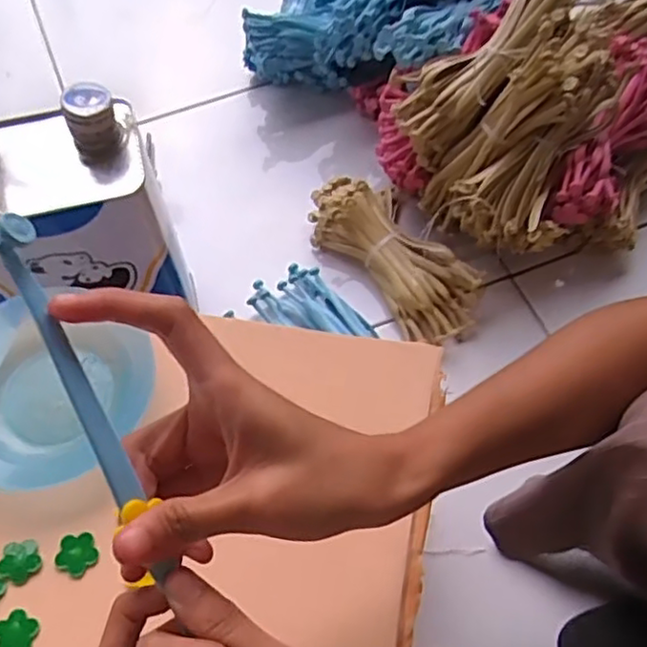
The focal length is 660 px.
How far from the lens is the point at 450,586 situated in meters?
0.579

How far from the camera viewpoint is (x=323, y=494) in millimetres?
237

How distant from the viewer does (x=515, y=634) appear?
55.9 cm

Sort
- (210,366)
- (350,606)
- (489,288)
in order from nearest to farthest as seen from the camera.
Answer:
(210,366), (350,606), (489,288)

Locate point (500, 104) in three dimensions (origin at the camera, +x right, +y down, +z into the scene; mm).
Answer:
(166, -204, 647)

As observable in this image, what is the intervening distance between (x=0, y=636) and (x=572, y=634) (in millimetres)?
440

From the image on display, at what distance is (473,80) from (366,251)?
19.2 cm

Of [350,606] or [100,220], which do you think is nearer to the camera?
[350,606]

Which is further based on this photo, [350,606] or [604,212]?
[604,212]

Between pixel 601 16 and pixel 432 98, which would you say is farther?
pixel 601 16

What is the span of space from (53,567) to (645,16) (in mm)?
883

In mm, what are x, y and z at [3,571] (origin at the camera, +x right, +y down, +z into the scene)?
(-177, 137, 353)

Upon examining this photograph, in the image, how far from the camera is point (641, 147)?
722 millimetres

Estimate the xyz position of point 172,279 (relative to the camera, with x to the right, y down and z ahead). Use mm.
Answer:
(-139, -39, 607)

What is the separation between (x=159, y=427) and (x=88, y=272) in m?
0.345

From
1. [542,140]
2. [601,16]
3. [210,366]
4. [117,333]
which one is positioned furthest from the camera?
[601,16]

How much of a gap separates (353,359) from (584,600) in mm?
335

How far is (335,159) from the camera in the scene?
911 millimetres

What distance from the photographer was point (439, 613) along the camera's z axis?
0.569 meters

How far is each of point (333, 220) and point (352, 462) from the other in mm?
489

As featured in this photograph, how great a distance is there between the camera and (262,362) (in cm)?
41.3

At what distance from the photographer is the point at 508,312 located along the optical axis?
2.350ft

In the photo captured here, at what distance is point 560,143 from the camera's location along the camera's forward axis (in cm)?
65.4
